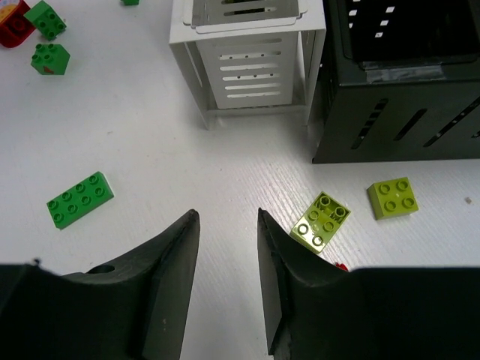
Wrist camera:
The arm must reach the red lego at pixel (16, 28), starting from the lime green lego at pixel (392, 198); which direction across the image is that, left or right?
left
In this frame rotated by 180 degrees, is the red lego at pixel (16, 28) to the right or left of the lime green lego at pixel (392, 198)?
right
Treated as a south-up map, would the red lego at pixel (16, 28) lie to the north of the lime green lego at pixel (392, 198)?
no
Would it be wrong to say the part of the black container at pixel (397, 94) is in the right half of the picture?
no
